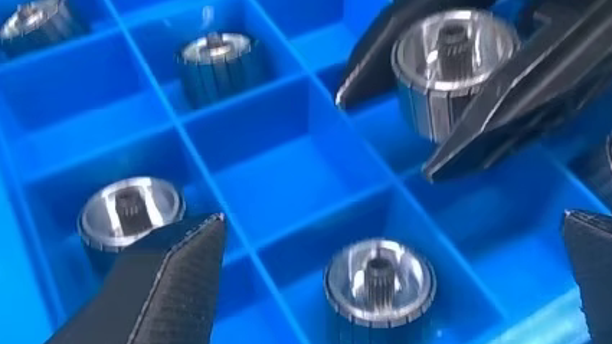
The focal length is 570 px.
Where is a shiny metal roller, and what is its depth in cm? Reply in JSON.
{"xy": [444, 56], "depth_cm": 16.2}
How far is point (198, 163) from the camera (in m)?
0.184
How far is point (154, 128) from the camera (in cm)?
19.1
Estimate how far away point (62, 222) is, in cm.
19.0
